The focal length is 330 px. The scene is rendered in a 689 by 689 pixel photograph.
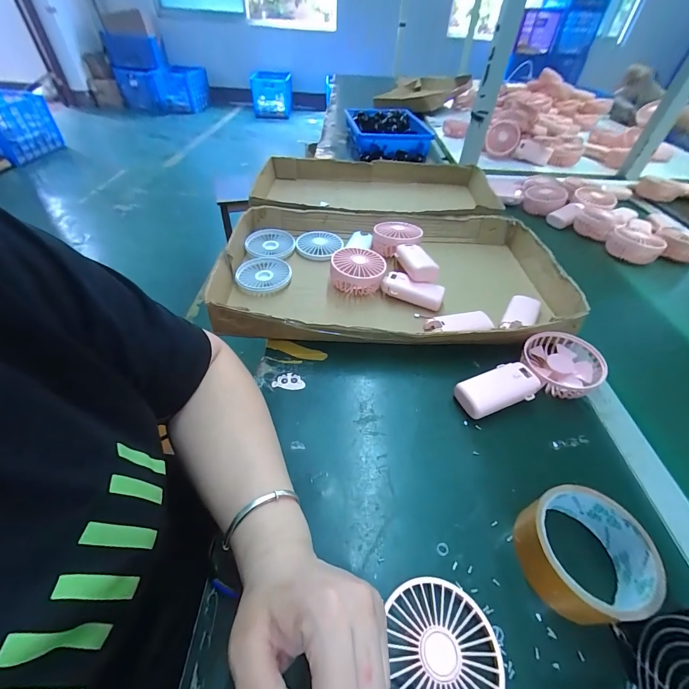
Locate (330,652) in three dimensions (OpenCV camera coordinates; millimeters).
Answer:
(-7, 146, 155)

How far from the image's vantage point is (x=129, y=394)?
226mm

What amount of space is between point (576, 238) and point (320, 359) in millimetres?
663

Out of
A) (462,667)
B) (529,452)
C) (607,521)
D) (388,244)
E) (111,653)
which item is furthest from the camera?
(388,244)

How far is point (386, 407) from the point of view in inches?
15.27

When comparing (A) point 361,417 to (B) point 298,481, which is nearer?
(B) point 298,481

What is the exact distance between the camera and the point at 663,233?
63.6 centimetres

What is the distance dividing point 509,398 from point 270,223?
1.659 ft

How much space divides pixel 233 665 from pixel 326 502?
6.01 inches

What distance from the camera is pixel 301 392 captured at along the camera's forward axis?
15.71 inches

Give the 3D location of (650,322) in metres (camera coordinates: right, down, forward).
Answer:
(0.577, -0.042, 0.613)

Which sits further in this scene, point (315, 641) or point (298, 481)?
point (298, 481)

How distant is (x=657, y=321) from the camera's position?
0.606 meters

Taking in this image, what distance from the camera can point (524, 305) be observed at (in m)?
0.503

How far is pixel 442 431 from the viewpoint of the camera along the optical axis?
1.198 ft

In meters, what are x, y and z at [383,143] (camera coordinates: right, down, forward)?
(0.119, -0.613, 0.992)

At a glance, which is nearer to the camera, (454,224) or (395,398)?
(395,398)

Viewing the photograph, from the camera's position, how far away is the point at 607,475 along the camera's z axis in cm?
33.3

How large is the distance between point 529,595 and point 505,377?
0.682 ft

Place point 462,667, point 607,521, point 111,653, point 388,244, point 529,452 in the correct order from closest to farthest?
point 111,653 → point 462,667 → point 607,521 → point 529,452 → point 388,244

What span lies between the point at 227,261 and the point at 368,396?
0.308 meters

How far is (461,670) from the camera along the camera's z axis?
0.732 ft

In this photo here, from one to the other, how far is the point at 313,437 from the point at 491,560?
197 millimetres
